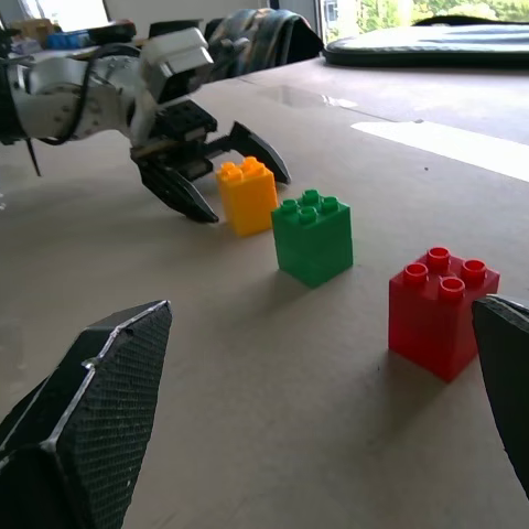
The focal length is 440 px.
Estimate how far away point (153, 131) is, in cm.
32.7
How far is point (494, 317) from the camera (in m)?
0.088
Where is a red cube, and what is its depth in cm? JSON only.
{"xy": [444, 310], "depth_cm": 15.5}
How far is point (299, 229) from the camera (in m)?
0.218
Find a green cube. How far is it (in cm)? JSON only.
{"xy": [313, 235], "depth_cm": 21.6}
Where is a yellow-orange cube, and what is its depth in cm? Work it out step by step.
Position in the image: (247, 195)
Endpoints: (241, 162), (259, 233)
Span in pixels = √((259 − 241)² + (233 − 162)²) = 73 px
Real span ≈ 4.7 cm
Depth = focal length × real span ÷ span in pixels = 440 × 4.7 ÷ 73 = 28.3 cm
